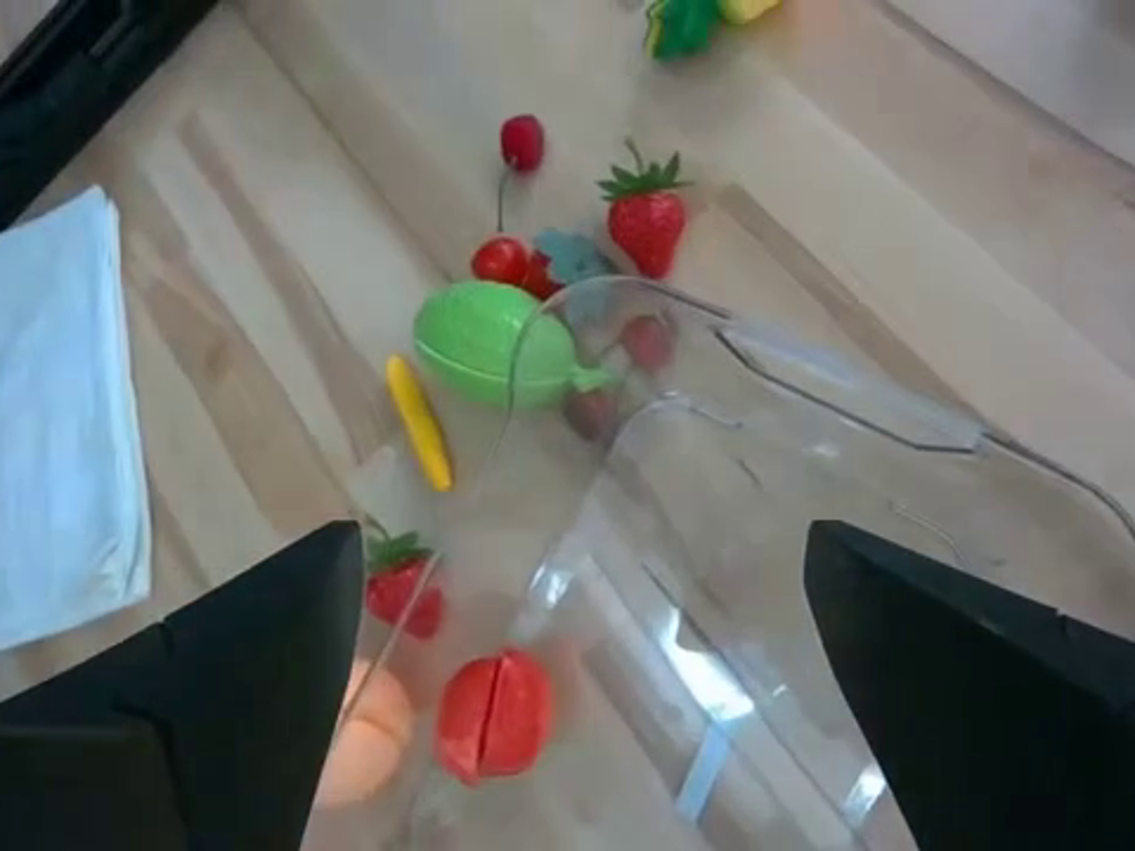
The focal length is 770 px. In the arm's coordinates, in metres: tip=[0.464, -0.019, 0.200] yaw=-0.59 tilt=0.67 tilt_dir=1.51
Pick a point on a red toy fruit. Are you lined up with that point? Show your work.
Red toy fruit: pixel (497, 696)
Spot straight below the gripper: (759, 573)
Offset right in the image ≈ -0.087 m
Offset up in the image ≈ -0.043 m
Image right, in the arm's axes = (cos(yaw), sin(yaw)) = (cos(-0.59), sin(-0.59)) = (0.831, -0.556)
Image up, in the arm's axes = (-sin(yaw), cos(yaw)) = (0.556, 0.831)
Move = offset right × image right + offset up × image up = -0.087 × (0.831, -0.556) + (-0.043) × (0.556, 0.831) = (-0.096, 0.013) m
New position = tip + move = (0.464, -0.019) + (-0.096, 0.013) = (0.368, -0.006) m
Length of the move = √((-0.096)² + 0.013²) = 0.097 m
Lined up (within 0.02 m)? 0.097 ≥ 0.02, so no
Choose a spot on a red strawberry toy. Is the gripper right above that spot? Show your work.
Red strawberry toy: pixel (644, 221)
Spot straight below the gripper: (759, 573)
Offset right in the image ≈ -0.033 m
Offset up in the image ≈ 0.137 m
Image right, in the arm's axes = (cos(yaw), sin(yaw)) = (cos(-0.59), sin(-0.59)) = (0.831, -0.556)
Image up, in the arm's axes = (-sin(yaw), cos(yaw)) = (0.556, 0.831)
Move = offset right × image right + offset up × image up = -0.033 × (0.831, -0.556) + 0.137 × (0.556, 0.831) = (0.049, 0.132) m
New position = tip + move = (0.464, -0.019) + (0.049, 0.132) = (0.513, 0.113) m
Length of the move = √(0.049² + 0.132²) = 0.141 m
Lined up (within 0.02 m)? 0.141 ≥ 0.02, so no
